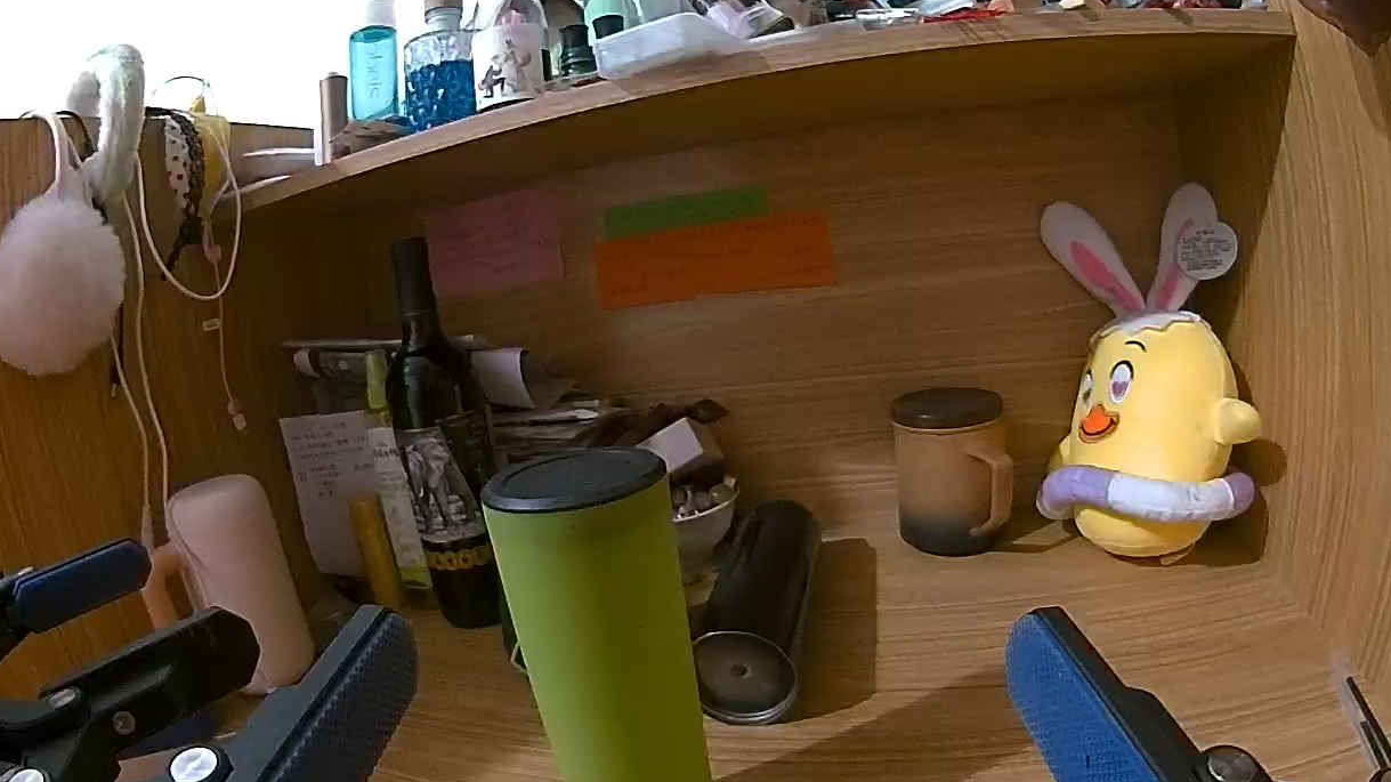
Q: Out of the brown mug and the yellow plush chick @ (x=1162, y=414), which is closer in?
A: yellow plush chick
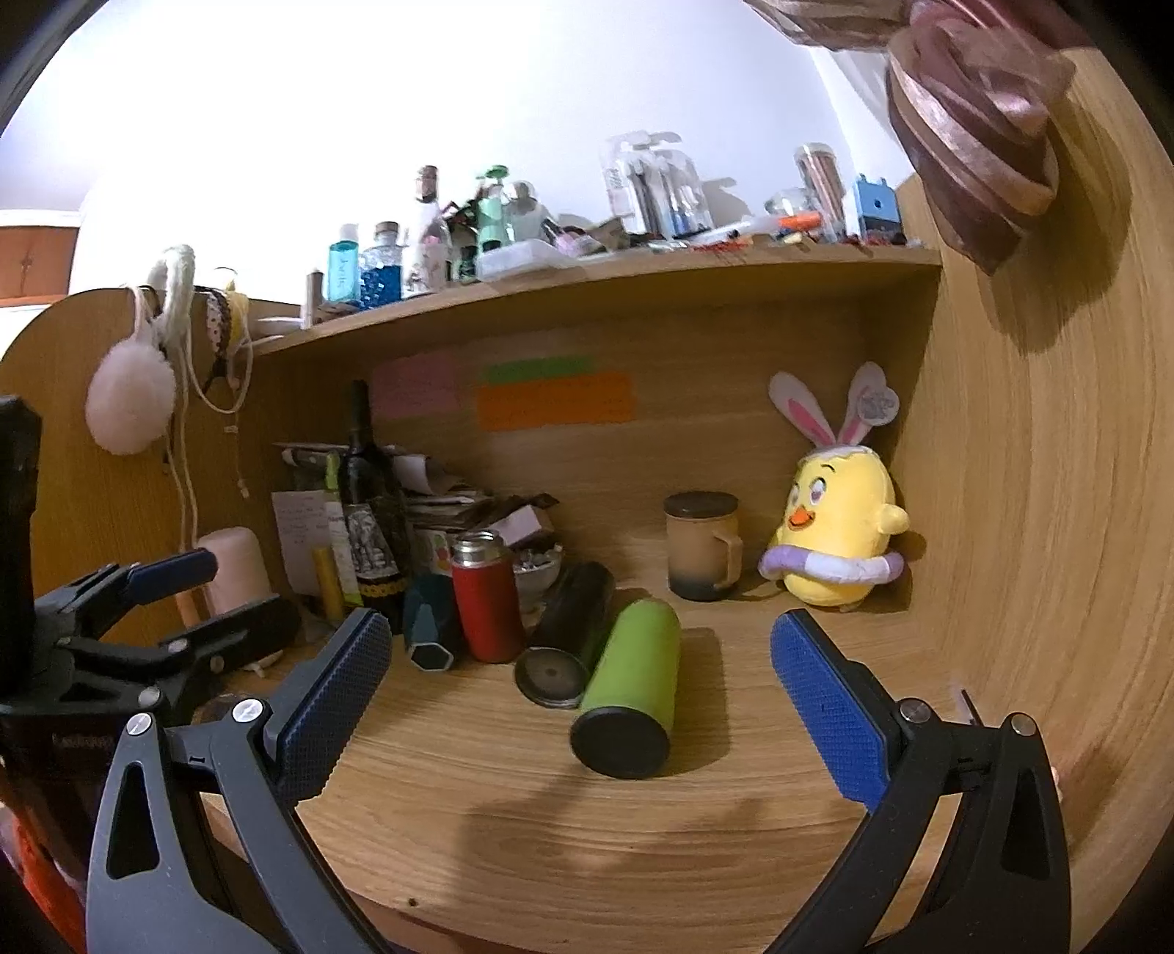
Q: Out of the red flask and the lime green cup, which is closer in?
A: lime green cup
